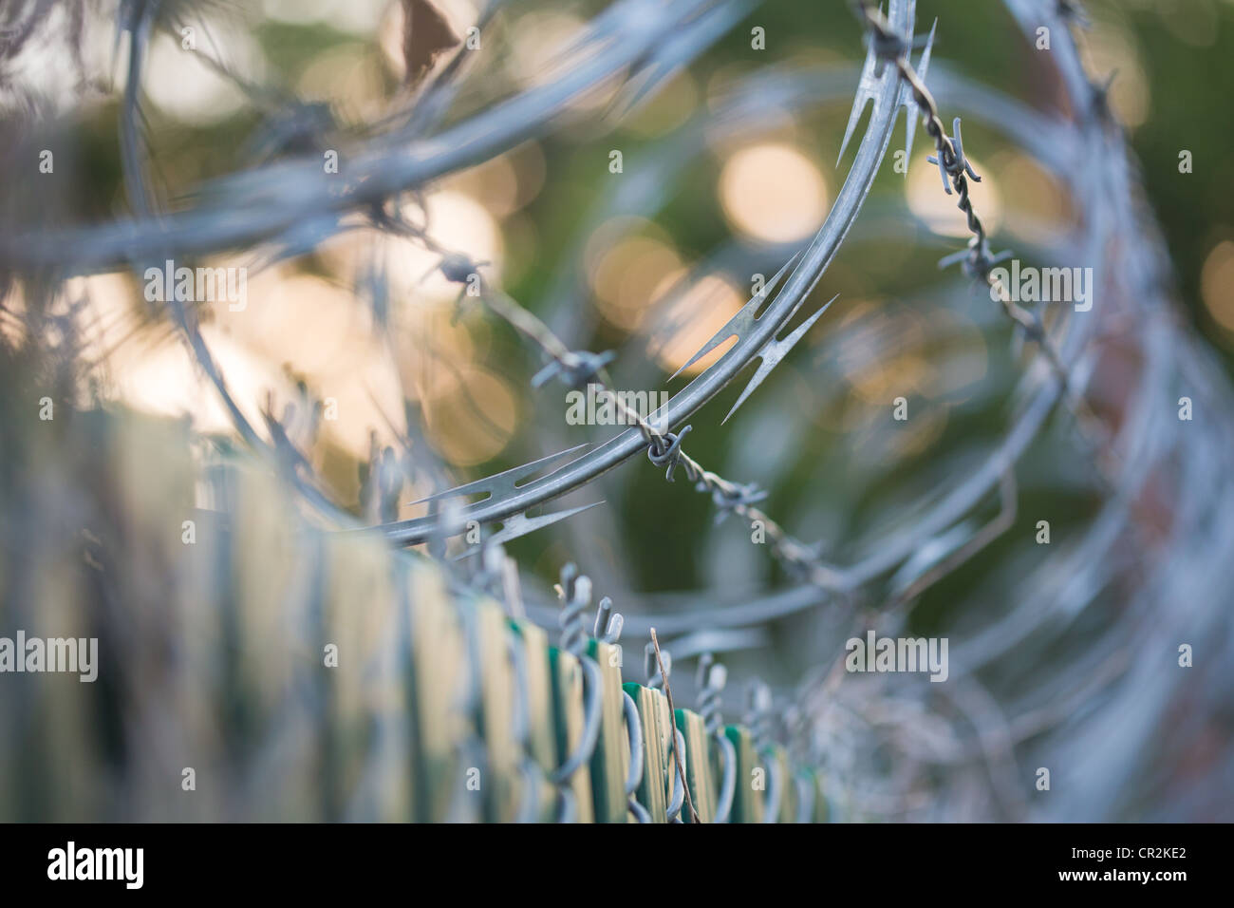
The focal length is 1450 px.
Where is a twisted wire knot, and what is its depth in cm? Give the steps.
Pixel: (574, 367)
Edges: (532, 379), (616, 356)
Apparent span = √((616 - 532)² + (379 - 356)²) = 87 px
Actual span ≈ 2.9 cm
Depth = focal length × actual span / apparent span = 1450 × 2.9 / 87 = 48.3 cm
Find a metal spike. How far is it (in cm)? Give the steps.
Pixel: (501, 480)
Edges: (412, 503), (587, 446)
Apparent span = √((587 - 412)² + (503 - 446)²) = 184 px
Actual span ≈ 5.7 cm
Depth = focal length × actual span / apparent span = 1450 × 5.7 / 184 = 44.9 cm
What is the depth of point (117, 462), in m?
0.35
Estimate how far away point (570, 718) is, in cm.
48.0
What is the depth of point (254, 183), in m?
0.58
